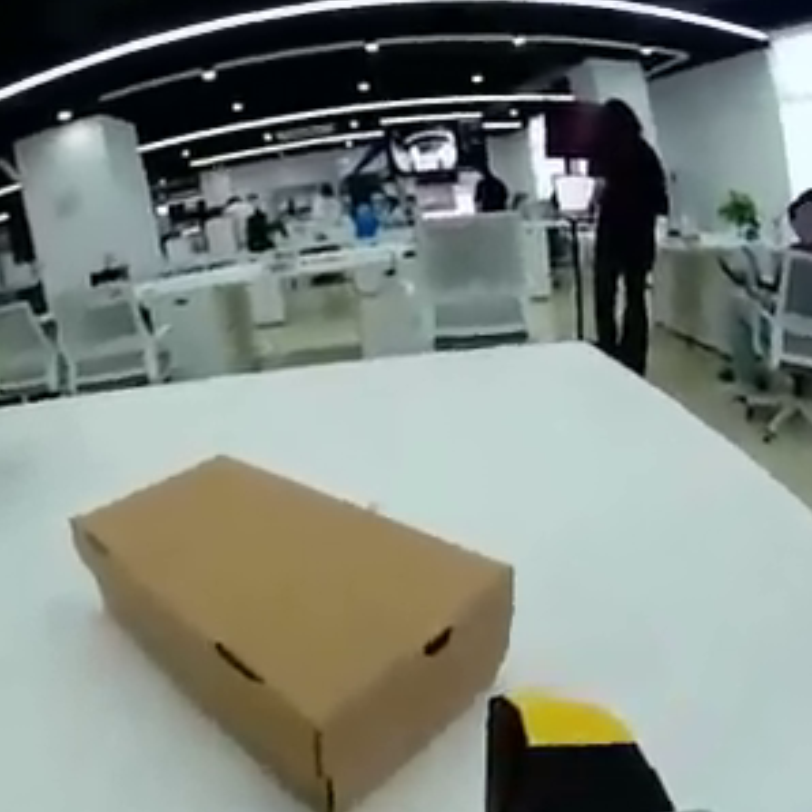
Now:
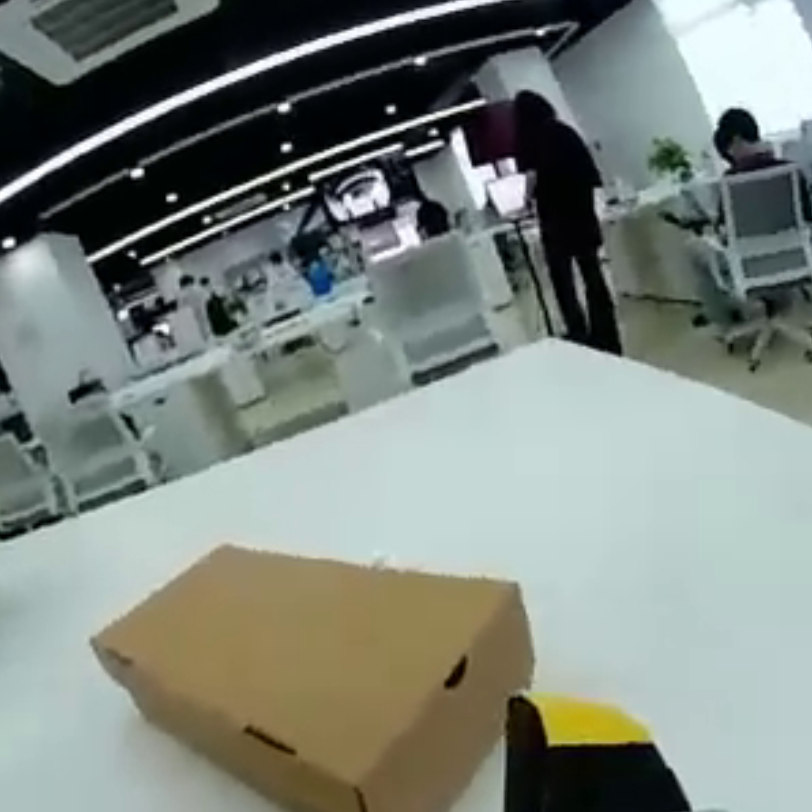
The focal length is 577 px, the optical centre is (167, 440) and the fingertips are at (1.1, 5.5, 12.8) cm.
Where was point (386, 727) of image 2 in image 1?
[356, 677]
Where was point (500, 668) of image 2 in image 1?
[479, 648]
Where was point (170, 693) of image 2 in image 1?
[142, 592]
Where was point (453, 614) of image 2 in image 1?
[444, 582]
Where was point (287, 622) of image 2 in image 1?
[275, 546]
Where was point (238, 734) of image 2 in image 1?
[206, 649]
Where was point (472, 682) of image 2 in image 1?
[451, 654]
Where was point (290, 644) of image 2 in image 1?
[274, 569]
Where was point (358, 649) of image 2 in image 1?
[343, 591]
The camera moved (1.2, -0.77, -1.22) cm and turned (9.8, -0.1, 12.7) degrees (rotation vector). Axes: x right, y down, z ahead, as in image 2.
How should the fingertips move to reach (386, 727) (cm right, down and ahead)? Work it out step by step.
In image 1: (356, 677)
Lens distortion: too large to triangulate
Estimated depth ≈ 22.8 cm
Right of the camera ≈ 10.1 cm
Down from the camera ≈ 13.2 cm
Offset = (right, down, depth) - fingertips = (10.1, 13.2, 22.8) - (1.1, 5.5, 12.8) = (9.0, 7.7, 10.0) cm
Between the fingers? no
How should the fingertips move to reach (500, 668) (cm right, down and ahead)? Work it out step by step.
In image 1: (479, 648)
Lens distortion: too large to triangulate
Estimated depth ≈ 26.5 cm
Right of the camera ≈ 18.6 cm
Down from the camera ≈ 12.8 cm
Offset = (right, down, depth) - fingertips = (18.6, 12.8, 26.5) - (1.1, 5.5, 12.8) = (17.5, 7.3, 13.7) cm
Between the fingers? no
